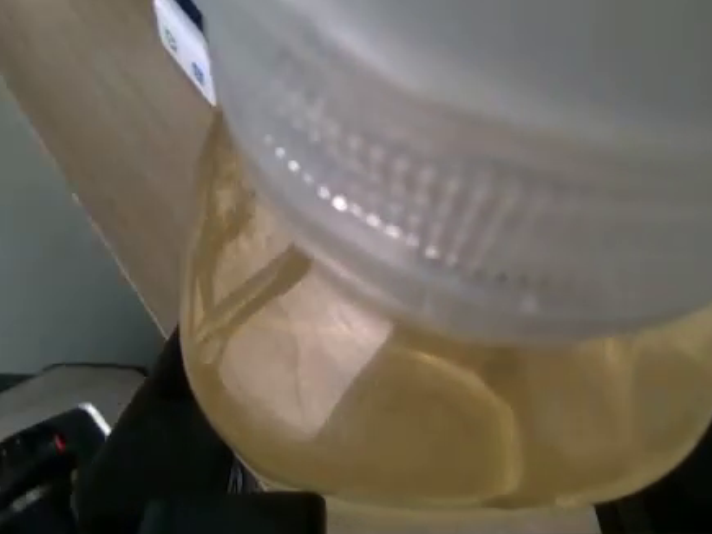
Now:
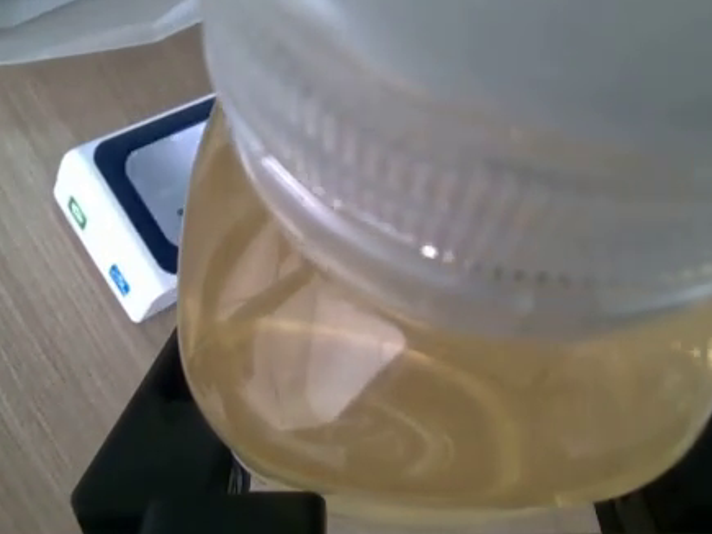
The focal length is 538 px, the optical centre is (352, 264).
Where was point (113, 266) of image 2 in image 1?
[193, 63]
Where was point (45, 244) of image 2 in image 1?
[161, 77]
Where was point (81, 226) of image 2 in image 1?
[175, 50]
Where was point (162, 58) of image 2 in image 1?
out of view
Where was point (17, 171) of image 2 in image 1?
[144, 39]
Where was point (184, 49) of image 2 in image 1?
out of view
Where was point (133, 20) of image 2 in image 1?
out of view
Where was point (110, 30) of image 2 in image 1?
out of view
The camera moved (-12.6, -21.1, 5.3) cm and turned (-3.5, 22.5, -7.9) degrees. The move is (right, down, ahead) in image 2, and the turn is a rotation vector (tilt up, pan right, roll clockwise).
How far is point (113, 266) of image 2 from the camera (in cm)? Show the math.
Match in image 1: (193, 63)
Lens distortion: small
Corrected for the turn = (193, 63) rotated by (3.5, -22.5, 7.9) degrees = (-49, -68)
Parallax in y = -68 - 266 = -334 px
Pixels from centre = -68 - 264 = -332 px
Depth = (focal length · move down - pixels from centre · move ahead) / parallax = (538 · (-21.1) - (-332) · 5.3) / (-334) = (-11351.8 - (-1759.6)) / (-334) = -9592.2 / (-334) = 28.7 cm
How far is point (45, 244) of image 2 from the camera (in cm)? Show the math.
Match in image 1: (161, 77)
Lens distortion: small
Corrected for the turn = (161, 77) rotated by (3.5, -22.5, 7.9) degrees = (-101, -65)
Parallax in y = -65 - 244 = -309 px
Pixels from centre = -65 - 264 = -329 px
Depth = (focal length · move down - pixels from centre · move ahead) / parallax = (538 · (-21.1) - (-329) · 5.3) / (-309) = (-11351.8 - (-1743.7)) / (-309) = -9608.1 / (-309) = 31.1 cm
